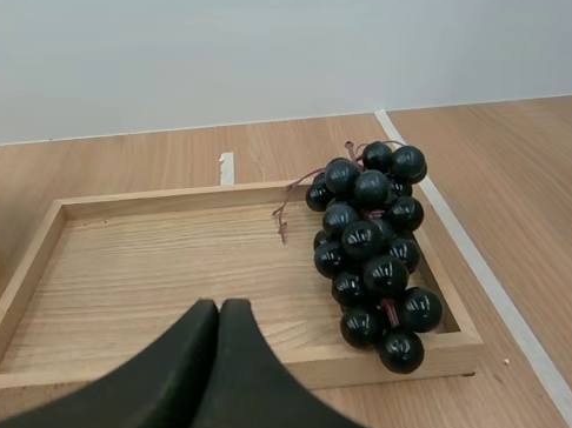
Depth reading at pixel (x=454, y=92)? Use cm. Roughly is fine. Spell it out. Answer: forty-nine centimetres
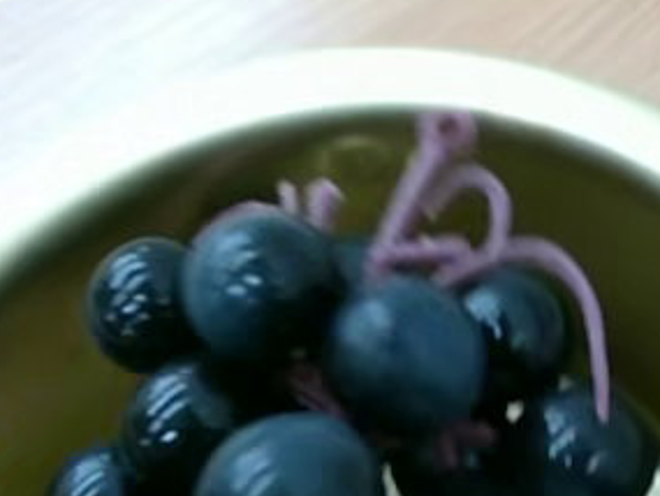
Depth reading at pixel (x=59, y=288)? Use cm. Roughly is fine. Spell it out. Answer: fourteen centimetres
